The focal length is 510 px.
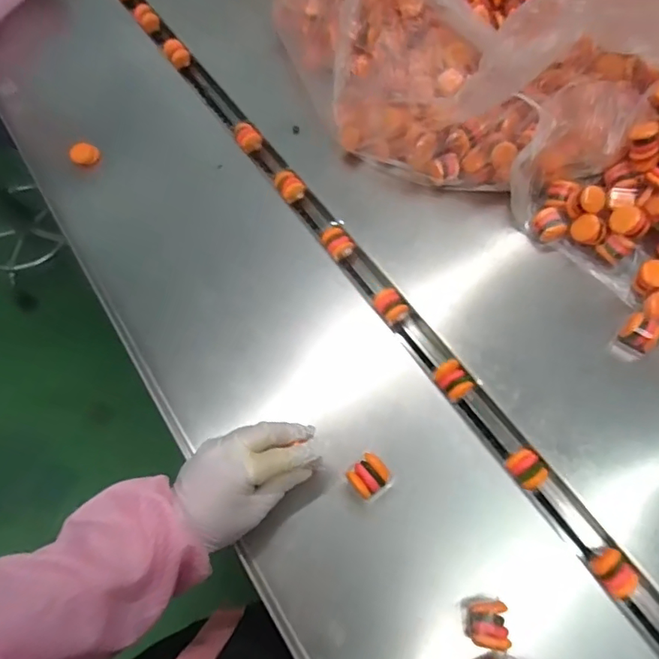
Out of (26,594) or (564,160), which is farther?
(564,160)

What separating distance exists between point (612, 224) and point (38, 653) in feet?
1.987

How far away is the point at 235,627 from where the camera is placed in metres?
0.490

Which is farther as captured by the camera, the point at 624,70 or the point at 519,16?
the point at 624,70

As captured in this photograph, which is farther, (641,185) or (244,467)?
(641,185)

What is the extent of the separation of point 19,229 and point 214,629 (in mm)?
1250

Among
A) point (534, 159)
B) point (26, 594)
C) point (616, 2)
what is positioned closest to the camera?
point (26, 594)

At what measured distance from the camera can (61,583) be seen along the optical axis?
0.352 m

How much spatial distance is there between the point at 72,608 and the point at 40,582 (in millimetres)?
28

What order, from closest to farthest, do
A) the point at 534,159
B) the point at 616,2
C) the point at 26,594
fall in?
1. the point at 26,594
2. the point at 616,2
3. the point at 534,159

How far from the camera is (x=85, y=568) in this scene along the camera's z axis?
0.365m

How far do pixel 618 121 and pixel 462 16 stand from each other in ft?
0.629

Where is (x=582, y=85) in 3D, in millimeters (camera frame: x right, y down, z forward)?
(255, -246, 515)

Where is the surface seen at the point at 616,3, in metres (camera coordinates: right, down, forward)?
(0.251, -0.285, 0.448)

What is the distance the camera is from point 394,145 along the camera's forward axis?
595 millimetres

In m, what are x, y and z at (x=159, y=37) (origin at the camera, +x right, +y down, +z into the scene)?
(-0.250, -0.430, 0.753)

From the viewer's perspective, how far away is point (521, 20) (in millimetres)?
465

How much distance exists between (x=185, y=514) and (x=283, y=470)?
8.1 centimetres

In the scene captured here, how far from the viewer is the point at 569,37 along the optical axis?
0.477 m

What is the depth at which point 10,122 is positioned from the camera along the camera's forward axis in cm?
66.0

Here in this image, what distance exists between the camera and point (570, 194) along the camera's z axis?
0.549m

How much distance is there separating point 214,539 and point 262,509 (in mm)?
43

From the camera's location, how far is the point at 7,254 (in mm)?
1366
